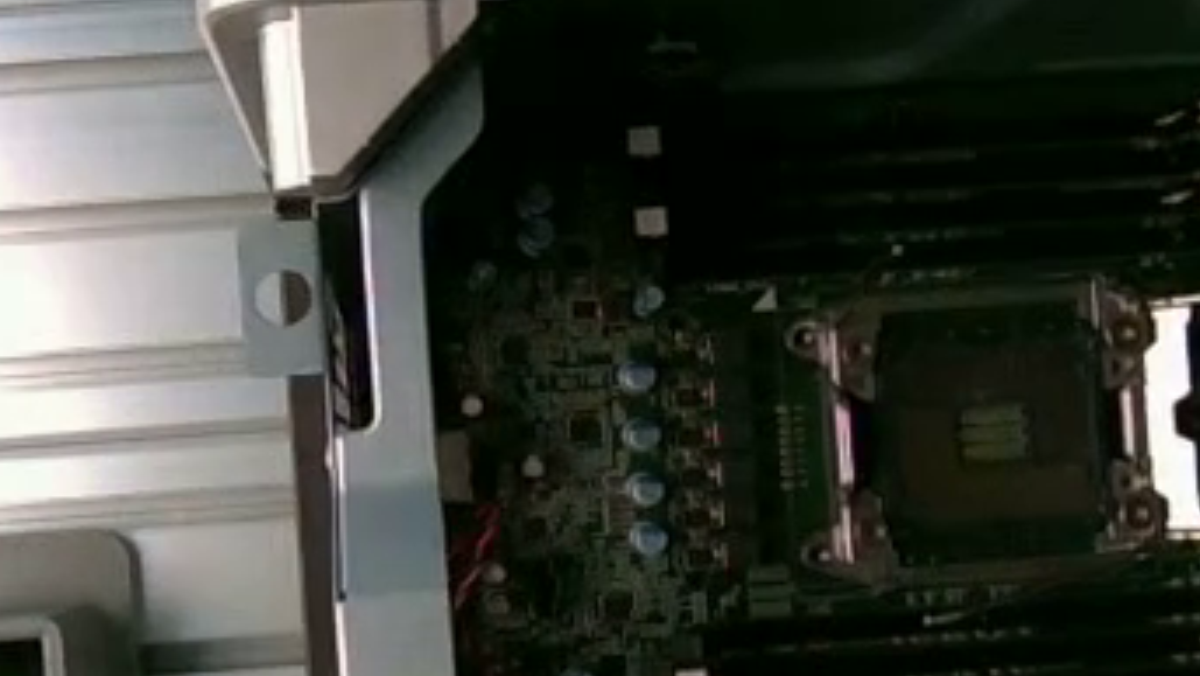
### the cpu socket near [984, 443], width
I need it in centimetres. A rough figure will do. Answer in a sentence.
It measures about 8 cm.

